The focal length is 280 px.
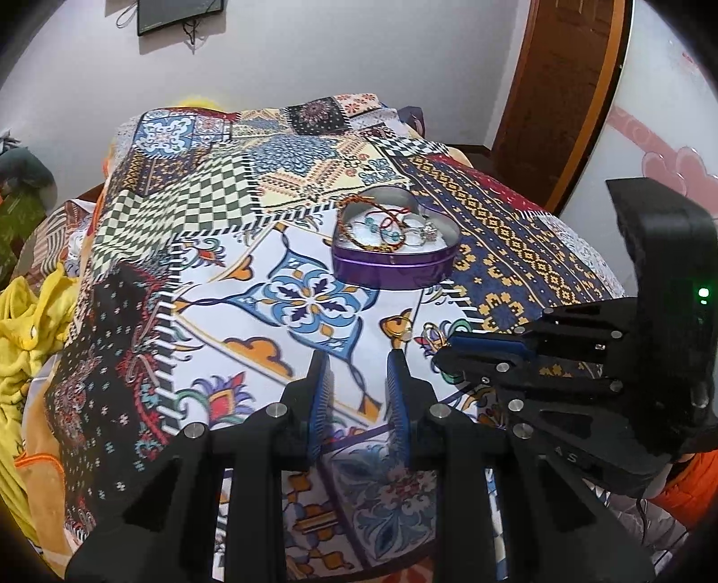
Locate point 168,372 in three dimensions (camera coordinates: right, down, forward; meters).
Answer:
(-0.100, 0.044, 0.114)

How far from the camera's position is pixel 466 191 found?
0.977ft

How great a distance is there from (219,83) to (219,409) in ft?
4.594

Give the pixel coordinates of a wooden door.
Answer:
(561, 90)

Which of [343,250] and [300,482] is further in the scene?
[343,250]

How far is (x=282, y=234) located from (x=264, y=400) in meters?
0.159

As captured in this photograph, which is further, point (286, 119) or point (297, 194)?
point (286, 119)

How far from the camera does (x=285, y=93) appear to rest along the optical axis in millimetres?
1085

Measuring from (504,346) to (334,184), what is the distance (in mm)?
230

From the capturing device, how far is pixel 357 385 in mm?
139

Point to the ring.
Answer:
(433,334)

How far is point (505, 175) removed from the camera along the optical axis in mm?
1794

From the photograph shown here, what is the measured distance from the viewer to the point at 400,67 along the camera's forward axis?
1174mm

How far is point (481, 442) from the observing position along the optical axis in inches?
2.44

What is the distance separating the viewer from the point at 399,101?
1363 mm

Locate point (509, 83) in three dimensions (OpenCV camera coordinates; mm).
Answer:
(1094, -1506, 1375)

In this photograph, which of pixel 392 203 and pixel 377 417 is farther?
pixel 392 203

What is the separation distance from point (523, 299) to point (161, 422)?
10.09 inches

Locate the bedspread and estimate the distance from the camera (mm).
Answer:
(225, 224), 236 mm

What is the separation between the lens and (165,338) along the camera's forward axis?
126mm
